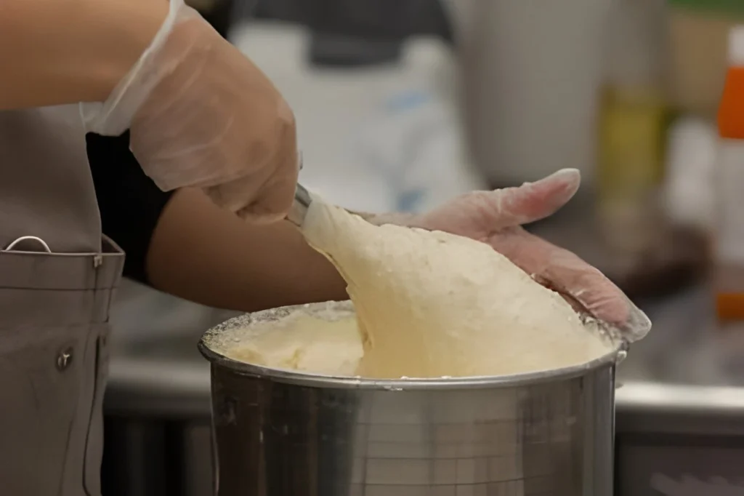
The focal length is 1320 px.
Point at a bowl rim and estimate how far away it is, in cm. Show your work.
Pixel: (397, 382)
Opposite edges: (200, 352), (614, 364)
Size in pixels = √((614 − 200)² + (364 − 352)²) = 414 px
Real size ≈ 23.5 cm
Distance = focal length × real size ÷ size in pixels = 1320 × 23.5 ÷ 414 = 74.9 cm
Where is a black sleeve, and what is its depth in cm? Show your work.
Pixel: (126, 198)
Opposite edges: (107, 136), (147, 281)
Size in pixels = √((147 − 107)² + (281 − 136)²) = 150 px
Real size ≈ 11.8 cm
Distance = focal length × real size ÷ size in pixels = 1320 × 11.8 ÷ 150 = 103.8 cm
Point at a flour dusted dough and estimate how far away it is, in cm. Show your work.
Pixel: (445, 303)
Opposite edges: (304, 234), (596, 357)
Size in pixels = √((596 − 304)² + (357 − 234)²) = 317 px
Real size ≈ 20.5 cm
Distance = focal length × real size ÷ size in pixels = 1320 × 20.5 ÷ 317 = 85.4 cm
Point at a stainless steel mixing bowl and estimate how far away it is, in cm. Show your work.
Pixel: (407, 430)
Opposite edges: (213, 422), (612, 436)
Size in pixels = √((612 − 213)² + (436 − 422)²) = 399 px
Real size ≈ 22.8 cm
Distance = focal length × real size ÷ size in pixels = 1320 × 22.8 ÷ 399 = 75.4 cm
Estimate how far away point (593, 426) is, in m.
0.790
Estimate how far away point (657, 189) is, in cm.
131.6
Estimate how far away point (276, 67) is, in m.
1.387
